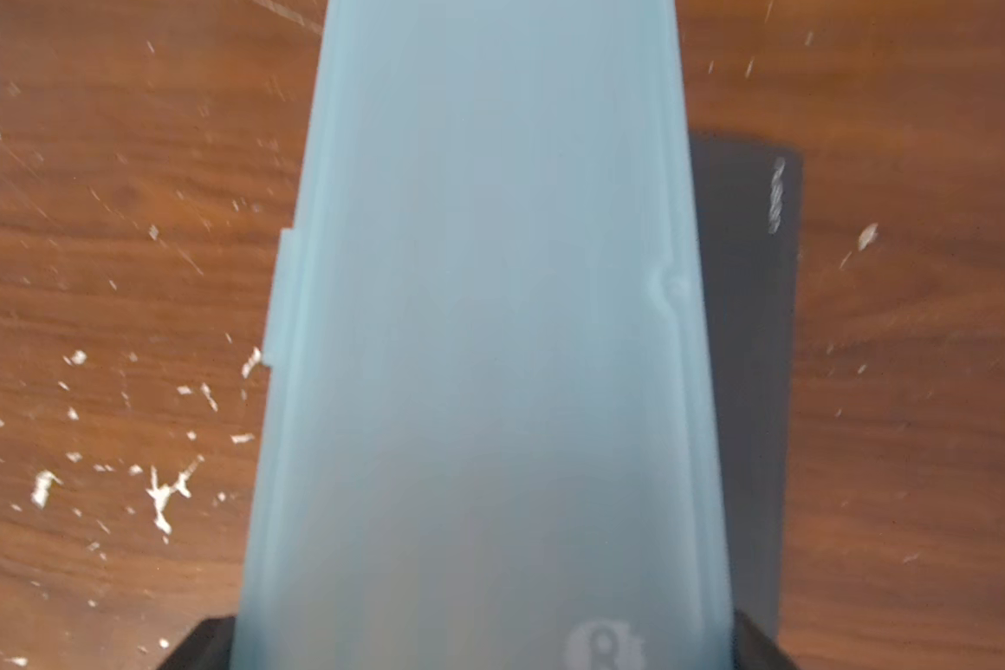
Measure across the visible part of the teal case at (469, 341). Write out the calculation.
Real size ≈ 8.5 cm
Edges: (265, 341), (706, 341)
Size in pixels = 706 − 265 = 441 px
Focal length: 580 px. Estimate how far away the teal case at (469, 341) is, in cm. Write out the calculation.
Distance = focal length × real size / size in pixels = 580 × 8.5 / 441 = 11.2 cm
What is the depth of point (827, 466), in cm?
23.8
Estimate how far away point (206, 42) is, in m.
0.315
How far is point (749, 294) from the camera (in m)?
0.235
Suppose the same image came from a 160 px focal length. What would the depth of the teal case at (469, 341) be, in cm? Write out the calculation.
Distance = focal length × real size / size in pixels = 160 × 8.5 / 441 = 3.1 cm
